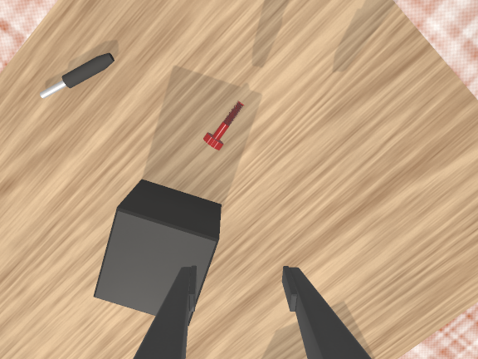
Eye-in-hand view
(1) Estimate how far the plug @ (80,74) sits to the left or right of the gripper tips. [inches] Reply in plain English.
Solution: The arm's lateral step to align the jaws with the plug @ (80,74) is 3.4 in to the left.
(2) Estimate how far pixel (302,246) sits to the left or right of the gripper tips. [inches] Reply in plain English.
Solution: The arm's lateral step to align the jaws with pixel (302,246) is 1.8 in to the right.
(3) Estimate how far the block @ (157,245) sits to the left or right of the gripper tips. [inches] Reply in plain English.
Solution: The arm's lateral step to align the jaws with the block @ (157,245) is 1.6 in to the left.
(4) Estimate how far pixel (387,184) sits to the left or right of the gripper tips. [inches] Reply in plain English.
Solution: The arm's lateral step to align the jaws with pixel (387,184) is 3.7 in to the right.
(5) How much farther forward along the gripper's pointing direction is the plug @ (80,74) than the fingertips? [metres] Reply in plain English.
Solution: Along where the gripper points, the separation between its tips and the plug @ (80,74) is 0.077 m.
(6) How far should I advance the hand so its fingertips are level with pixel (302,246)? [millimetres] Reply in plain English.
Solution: The along-axis distance from the fingertips to pixel (302,246) works out to 65 mm.
